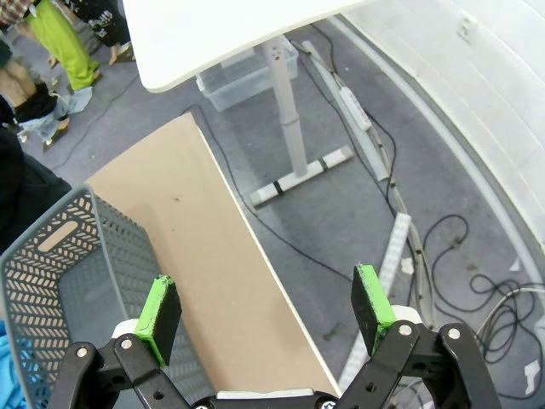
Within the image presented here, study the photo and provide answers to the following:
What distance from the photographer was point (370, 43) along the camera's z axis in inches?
66.26

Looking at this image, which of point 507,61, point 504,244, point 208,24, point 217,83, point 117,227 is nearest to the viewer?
point 117,227

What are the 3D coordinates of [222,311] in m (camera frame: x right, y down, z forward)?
(-0.071, 0.135, 0.393)

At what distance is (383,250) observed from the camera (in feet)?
4.223

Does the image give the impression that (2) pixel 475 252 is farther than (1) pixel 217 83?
No

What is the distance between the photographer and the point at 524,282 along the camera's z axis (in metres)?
1.082

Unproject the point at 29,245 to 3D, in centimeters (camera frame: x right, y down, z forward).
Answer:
(-35.3, 5.1, 34.0)

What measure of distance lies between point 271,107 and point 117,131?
3.266 ft

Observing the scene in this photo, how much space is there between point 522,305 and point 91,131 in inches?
105.90

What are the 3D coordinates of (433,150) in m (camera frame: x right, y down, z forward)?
(0.801, -0.301, 1.410)

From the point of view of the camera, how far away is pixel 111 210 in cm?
35.7

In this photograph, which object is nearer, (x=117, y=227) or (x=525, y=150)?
(x=117, y=227)

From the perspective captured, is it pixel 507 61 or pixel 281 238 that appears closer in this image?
pixel 507 61

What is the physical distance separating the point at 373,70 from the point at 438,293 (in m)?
1.309

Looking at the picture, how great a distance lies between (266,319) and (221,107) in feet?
5.042

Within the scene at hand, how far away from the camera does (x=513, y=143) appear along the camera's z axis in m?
1.038

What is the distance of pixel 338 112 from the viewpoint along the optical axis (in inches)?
62.74

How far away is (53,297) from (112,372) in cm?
47.5

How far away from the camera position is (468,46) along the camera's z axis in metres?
0.983

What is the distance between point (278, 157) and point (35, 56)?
3.529 metres

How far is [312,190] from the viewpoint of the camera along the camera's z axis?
144.5 cm

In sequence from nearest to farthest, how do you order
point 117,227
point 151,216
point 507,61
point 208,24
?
point 117,227, point 151,216, point 208,24, point 507,61

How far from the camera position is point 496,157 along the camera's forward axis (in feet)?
3.863
